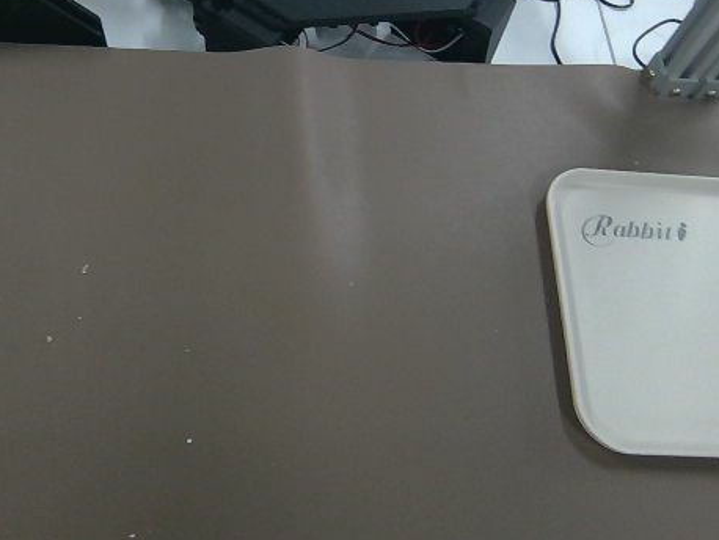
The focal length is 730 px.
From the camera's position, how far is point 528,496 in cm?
48.8

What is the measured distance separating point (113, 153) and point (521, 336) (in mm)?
336

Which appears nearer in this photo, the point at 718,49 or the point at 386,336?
the point at 386,336

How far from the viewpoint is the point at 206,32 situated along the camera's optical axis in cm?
65.4

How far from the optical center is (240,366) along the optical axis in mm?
498

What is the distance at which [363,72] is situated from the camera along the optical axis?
0.617 m

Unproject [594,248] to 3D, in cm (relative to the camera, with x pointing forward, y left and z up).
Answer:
(57.1, -18.0, 1.7)

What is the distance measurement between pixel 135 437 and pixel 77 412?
4.2cm

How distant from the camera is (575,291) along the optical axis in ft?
1.817

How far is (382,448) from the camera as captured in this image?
48.8 centimetres

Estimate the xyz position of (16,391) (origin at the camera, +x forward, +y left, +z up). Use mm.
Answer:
(470, 224, -79)

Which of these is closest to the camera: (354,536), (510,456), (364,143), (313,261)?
(354,536)

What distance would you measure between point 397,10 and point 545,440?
369 mm

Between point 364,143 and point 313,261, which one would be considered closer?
point 313,261

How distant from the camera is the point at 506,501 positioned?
485 mm

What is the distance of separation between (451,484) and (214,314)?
0.195 m

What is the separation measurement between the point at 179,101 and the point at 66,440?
10.83 inches

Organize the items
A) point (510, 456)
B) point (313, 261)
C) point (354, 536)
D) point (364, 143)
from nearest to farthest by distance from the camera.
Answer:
point (354, 536)
point (510, 456)
point (313, 261)
point (364, 143)

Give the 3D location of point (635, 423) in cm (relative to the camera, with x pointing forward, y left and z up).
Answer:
(51.8, -18.9, -10.5)

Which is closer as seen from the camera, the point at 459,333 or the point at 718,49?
the point at 459,333

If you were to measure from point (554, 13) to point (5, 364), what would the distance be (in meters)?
0.668

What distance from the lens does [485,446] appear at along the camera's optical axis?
49.8cm

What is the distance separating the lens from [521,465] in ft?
1.629
